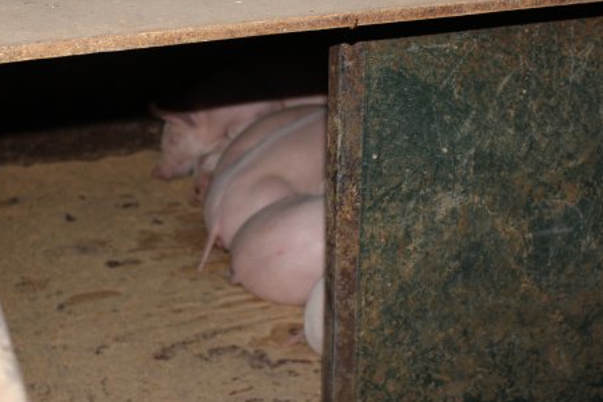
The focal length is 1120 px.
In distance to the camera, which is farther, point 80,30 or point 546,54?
point 546,54

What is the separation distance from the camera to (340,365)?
2083mm

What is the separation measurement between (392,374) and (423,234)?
296mm

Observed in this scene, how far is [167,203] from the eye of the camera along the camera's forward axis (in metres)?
3.87

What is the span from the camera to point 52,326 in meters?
3.07

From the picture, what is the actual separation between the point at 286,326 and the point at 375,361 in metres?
0.99

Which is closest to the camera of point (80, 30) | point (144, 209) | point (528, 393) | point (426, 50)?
point (80, 30)

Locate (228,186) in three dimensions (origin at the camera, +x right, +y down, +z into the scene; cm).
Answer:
(-22, -4, 334)

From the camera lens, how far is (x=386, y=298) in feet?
6.73

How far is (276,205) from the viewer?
3.18 meters

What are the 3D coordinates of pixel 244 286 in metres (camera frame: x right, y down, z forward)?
(-0.16, 0.25, 3.23)

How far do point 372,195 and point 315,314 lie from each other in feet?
2.85

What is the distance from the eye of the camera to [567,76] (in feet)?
6.47

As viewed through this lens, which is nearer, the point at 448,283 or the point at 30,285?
the point at 448,283

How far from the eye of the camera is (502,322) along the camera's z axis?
2147 mm

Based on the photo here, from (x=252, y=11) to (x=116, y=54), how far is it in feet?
8.56

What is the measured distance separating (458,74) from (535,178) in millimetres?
263

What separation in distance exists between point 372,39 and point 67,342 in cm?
152

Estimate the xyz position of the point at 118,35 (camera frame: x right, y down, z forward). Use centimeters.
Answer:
(-25, -23, 153)

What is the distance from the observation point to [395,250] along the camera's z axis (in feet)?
6.61

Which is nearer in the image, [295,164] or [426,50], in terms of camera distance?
[426,50]

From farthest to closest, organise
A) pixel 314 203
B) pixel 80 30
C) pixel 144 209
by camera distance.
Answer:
1. pixel 144 209
2. pixel 314 203
3. pixel 80 30

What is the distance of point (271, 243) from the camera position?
3.06 m
